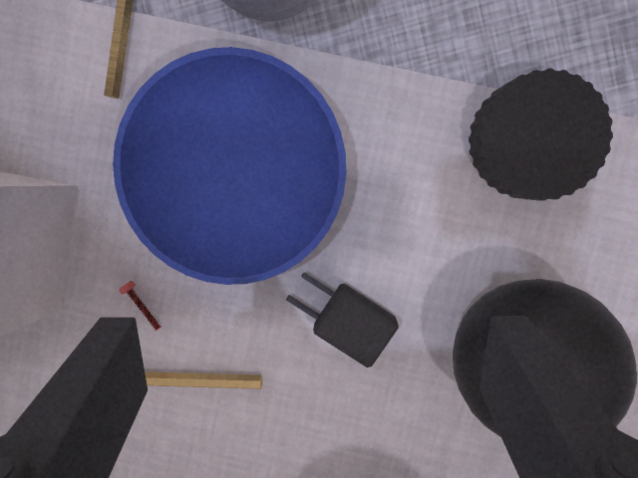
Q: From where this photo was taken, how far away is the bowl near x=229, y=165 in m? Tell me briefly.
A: About 0.228 m from the camera.
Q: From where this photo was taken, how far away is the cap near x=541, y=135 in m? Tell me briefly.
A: About 0.205 m from the camera.
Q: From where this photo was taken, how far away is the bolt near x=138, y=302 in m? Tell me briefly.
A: About 0.236 m from the camera.
